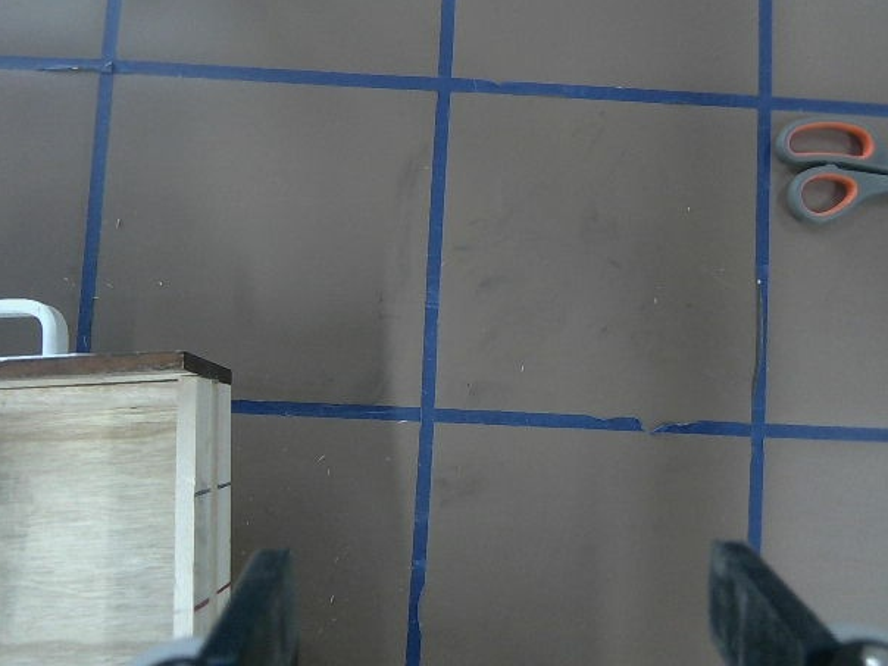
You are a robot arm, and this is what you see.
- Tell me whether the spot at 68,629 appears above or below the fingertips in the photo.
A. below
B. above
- A
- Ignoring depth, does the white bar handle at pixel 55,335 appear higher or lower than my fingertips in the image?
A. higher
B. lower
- A
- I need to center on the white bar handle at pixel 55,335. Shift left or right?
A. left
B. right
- A
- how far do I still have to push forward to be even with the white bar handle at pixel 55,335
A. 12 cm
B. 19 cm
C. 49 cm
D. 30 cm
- B
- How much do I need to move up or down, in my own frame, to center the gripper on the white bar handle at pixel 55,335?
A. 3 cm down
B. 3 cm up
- B
